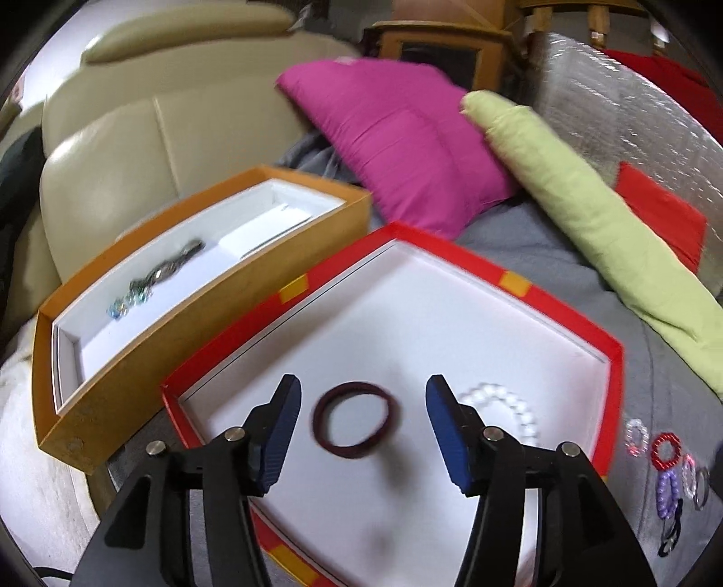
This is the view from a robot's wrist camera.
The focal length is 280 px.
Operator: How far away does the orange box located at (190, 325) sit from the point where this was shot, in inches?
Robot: 6.3
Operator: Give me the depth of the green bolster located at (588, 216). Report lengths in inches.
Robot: 10.6
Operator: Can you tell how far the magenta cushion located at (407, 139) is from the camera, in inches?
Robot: 11.6
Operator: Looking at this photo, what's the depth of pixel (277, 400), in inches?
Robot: 3.7
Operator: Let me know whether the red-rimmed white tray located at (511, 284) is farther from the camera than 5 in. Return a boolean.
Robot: True
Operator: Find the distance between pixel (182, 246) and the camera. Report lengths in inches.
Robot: 10.7
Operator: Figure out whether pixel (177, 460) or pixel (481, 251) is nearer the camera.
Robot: pixel (177, 460)
